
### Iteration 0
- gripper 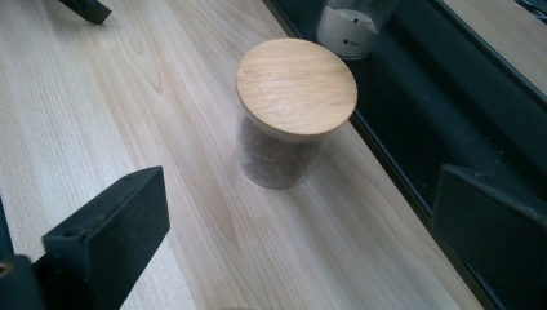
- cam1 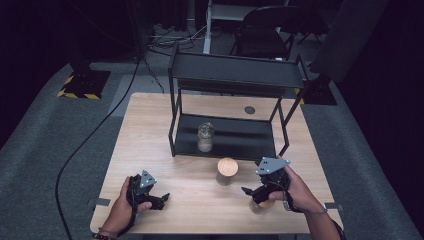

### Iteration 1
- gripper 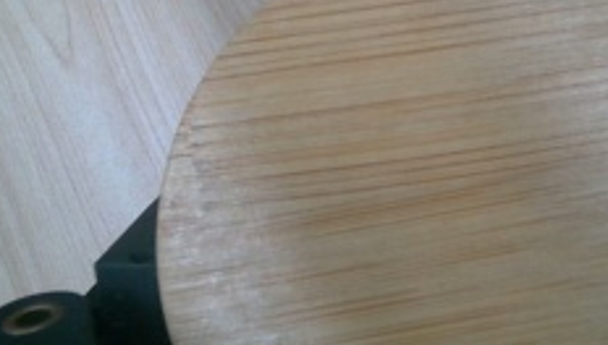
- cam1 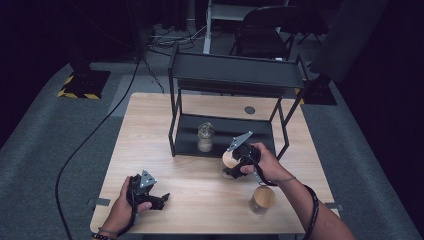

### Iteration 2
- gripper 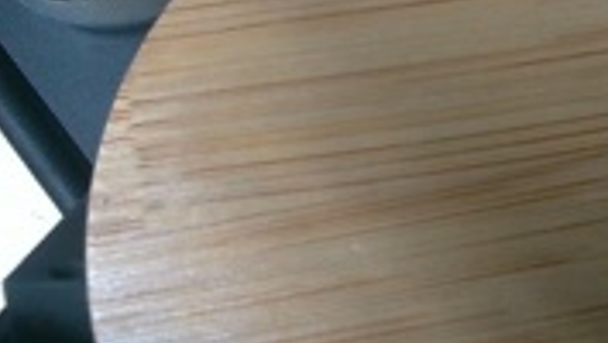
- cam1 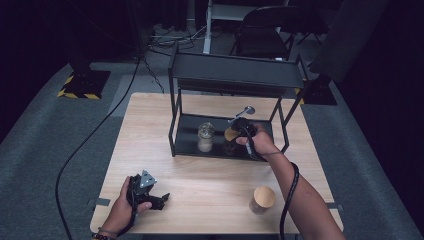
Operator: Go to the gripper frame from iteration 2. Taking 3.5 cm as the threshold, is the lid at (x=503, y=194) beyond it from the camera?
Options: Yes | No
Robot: Yes
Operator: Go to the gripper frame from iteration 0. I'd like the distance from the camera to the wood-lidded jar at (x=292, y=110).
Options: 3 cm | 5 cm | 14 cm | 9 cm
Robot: 14 cm
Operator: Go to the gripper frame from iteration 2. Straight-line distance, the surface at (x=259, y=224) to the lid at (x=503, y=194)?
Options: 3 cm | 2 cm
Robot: 2 cm
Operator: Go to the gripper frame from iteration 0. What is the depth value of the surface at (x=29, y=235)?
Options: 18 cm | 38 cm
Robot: 18 cm
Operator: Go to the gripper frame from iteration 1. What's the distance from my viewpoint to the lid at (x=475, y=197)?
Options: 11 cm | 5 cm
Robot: 5 cm
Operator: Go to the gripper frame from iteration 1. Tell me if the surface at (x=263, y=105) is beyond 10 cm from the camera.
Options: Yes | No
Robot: No
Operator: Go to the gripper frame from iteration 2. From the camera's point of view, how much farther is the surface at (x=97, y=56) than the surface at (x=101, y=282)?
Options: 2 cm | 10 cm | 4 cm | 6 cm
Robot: 10 cm
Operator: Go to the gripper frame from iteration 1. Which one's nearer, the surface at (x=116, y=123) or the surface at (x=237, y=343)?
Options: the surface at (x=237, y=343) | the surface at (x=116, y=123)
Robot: the surface at (x=237, y=343)
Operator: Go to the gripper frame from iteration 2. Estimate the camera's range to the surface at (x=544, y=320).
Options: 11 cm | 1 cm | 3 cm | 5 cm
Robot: 5 cm
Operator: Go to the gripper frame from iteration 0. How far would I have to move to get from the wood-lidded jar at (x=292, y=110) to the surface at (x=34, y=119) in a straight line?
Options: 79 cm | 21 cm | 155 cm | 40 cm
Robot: 21 cm
